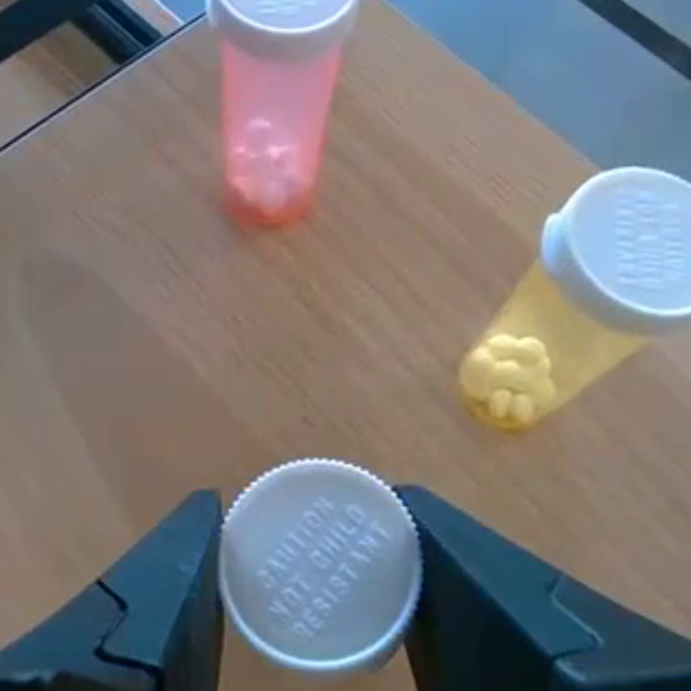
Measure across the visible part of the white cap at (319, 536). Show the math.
Real size ≈ 2.6 cm
Opposite edges: (319, 458), (319, 672)
Size in the image = 672 - 458 = 214 px
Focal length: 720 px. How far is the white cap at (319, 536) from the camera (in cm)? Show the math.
Distance from the camera = focal length × real size / size in the image = 720 × 2.6 / 214 = 8.7 cm
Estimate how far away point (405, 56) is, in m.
0.208
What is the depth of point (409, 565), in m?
0.090
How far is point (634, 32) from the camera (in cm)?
155.1
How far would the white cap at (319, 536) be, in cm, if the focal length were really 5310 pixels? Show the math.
Distance from the camera = focal length × real size / size in the image = 5310 × 2.6 / 214 = 64.5 cm
